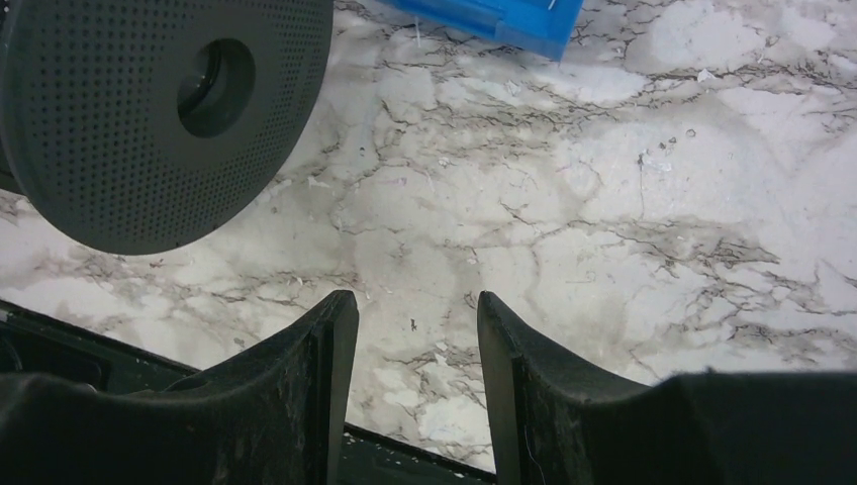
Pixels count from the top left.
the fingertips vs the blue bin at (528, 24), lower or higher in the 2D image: Lower
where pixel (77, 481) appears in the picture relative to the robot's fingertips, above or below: Below
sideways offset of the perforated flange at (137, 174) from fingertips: Left: 0.132 m
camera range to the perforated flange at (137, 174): 0.204 m
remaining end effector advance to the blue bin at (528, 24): 0.170 m
